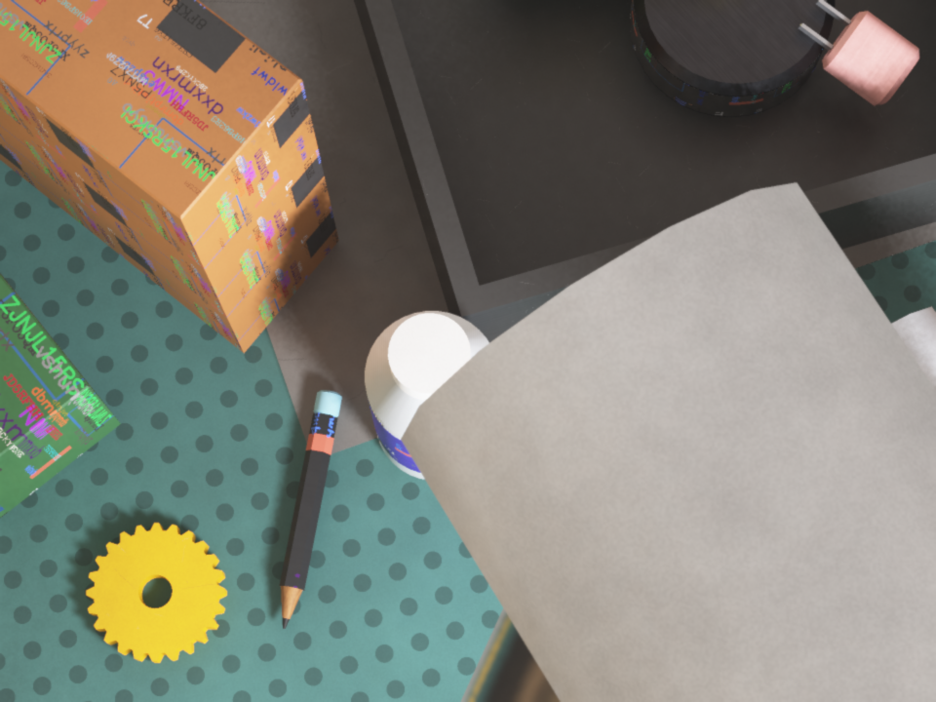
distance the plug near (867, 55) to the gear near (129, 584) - 373 millimetres
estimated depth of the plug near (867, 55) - 902 millimetres
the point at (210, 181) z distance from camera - 733 millimetres
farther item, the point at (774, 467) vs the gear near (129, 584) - the gear near (129, 584)
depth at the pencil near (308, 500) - 901 millimetres
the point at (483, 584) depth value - 903 millimetres
